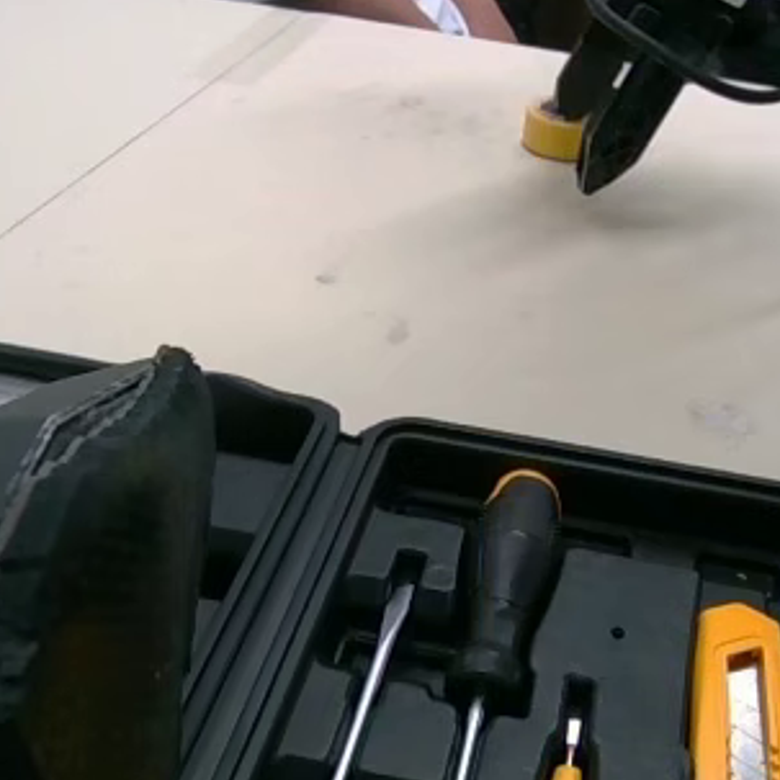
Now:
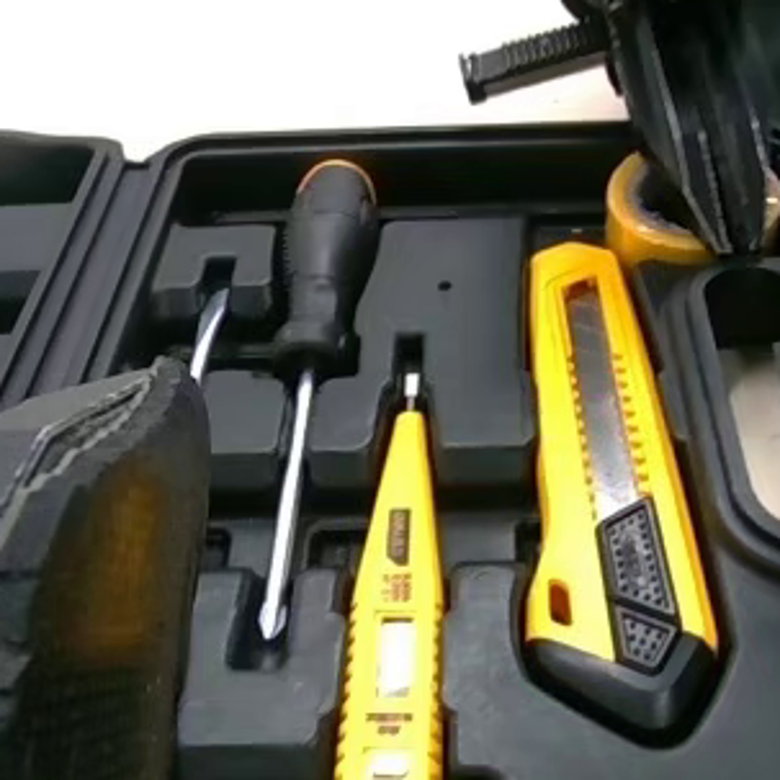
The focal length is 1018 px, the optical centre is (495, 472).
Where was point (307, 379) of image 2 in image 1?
[478, 706]
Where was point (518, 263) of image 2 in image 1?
[689, 620]
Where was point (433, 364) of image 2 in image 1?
[599, 720]
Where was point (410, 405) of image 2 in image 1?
[570, 757]
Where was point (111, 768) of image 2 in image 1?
on the gripper
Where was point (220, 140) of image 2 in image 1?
[428, 426]
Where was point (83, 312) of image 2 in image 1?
[284, 590]
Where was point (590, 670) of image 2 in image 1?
out of view
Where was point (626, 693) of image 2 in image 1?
out of view
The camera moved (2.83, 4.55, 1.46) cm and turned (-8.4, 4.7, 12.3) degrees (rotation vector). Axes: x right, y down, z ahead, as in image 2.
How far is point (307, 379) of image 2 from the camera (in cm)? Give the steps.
In image 1: (478, 706)
Lens distortion: small
Without the rotation = (478, 706) rotated by (8.4, -4.7, -12.3) degrees = (430, 562)
Parallax in y = 562 - 379 = 183 px
Pixels from centre = 562 - 472 = 90 px
Depth = (focal length * move down - pixels from centre * move ahead) / parallax = (1018 * 4.55 - 90 * 1.46) / 183 = (4631.9 - 131.4) / 183 = 4500.5 / 183 = 24.6 cm
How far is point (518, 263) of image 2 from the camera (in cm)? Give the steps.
In image 1: (689, 620)
Lens distortion: small
Without the rotation = (689, 620) rotated by (8.4, -4.7, -12.3) degrees = (614, 435)
Parallax in y = 435 - 263 = 172 px
Pixels from centre = 435 - 472 = -37 px
Depth = (focal length * move down - pixels from centre * move ahead) / parallax = (1018 * 4.55 - (-37) * 1.46) / 172 = (4631.9 - (-54.02)) / 172 = 4685.92 / 172 = 27.2 cm
